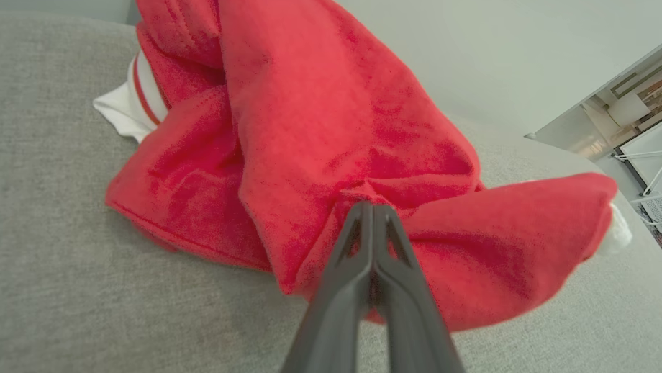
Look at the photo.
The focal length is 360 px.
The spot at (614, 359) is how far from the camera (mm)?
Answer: ~269mm
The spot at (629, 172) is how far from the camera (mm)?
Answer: ~3003mm
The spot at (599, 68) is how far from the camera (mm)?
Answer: ~767mm
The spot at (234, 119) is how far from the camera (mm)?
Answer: ~132mm
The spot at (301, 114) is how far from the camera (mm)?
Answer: ~129mm
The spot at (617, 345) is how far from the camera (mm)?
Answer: ~284mm
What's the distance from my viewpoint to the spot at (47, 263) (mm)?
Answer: ~125mm
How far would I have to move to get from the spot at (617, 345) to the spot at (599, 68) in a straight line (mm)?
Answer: ~744mm
